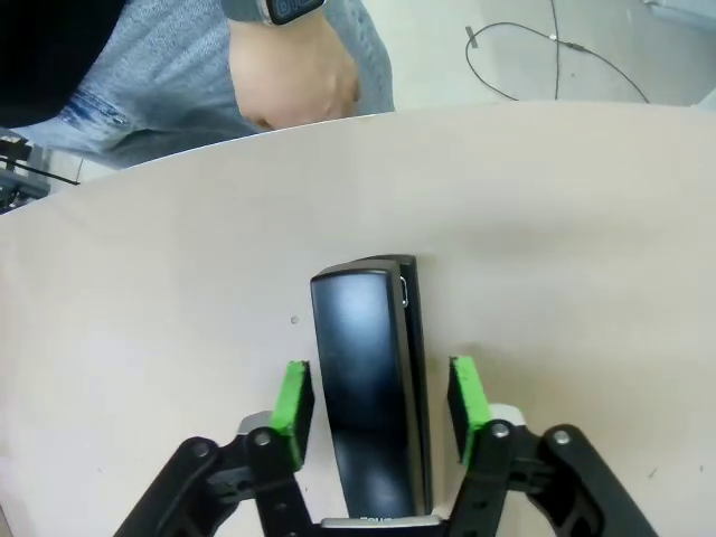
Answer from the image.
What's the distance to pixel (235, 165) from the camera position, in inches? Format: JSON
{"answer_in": 8.0}

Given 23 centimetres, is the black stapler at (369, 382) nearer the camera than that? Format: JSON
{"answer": true}

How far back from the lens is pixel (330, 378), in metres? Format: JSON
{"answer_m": 0.132}

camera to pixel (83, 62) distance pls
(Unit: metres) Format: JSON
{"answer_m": 0.190}

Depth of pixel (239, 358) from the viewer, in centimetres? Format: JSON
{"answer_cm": 19.4}

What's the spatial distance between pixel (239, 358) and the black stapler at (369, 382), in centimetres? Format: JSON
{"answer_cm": 9.2}

